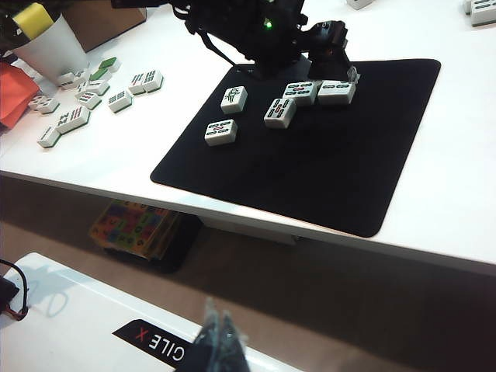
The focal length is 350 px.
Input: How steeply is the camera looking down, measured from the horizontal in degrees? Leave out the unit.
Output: 45
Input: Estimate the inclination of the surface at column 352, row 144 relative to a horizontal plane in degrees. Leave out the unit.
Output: 1
